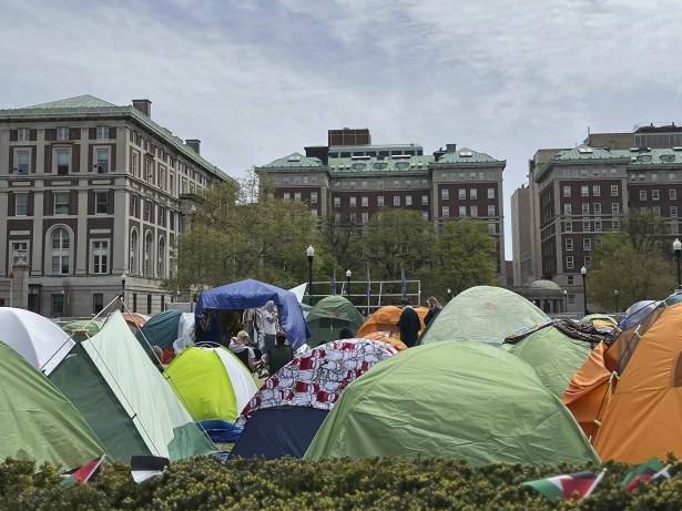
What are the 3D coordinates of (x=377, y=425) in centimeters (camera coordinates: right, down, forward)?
(33, 154, 663)

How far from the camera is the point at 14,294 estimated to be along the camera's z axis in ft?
183

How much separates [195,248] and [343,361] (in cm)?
4332

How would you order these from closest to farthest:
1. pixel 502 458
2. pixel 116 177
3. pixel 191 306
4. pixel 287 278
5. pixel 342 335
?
pixel 502 458 → pixel 342 335 → pixel 191 306 → pixel 287 278 → pixel 116 177

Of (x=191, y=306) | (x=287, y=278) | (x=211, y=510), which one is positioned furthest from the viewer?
(x=287, y=278)

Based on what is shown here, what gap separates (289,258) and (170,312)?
26.8m

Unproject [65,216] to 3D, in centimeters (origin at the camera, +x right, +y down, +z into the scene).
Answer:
(-2473, -349, 6565)

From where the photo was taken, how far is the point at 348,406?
6833 mm

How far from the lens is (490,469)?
4.91 m

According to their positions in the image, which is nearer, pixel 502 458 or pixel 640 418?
pixel 502 458

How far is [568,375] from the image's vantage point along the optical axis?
11.7 m

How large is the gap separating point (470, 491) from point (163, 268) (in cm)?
7236

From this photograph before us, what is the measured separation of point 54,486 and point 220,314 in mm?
19255

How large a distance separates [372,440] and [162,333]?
19836 mm

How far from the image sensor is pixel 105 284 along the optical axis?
6438 centimetres

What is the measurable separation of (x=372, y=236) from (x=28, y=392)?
72283mm

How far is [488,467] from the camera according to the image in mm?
4957

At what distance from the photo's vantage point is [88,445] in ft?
24.1

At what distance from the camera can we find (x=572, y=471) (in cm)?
483

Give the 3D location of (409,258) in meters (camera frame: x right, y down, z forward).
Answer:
(7.41, 0.36, 78.68)

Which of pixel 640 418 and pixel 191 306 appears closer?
pixel 640 418

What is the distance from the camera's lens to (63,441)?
23.6ft

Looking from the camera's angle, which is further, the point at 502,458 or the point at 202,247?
the point at 202,247
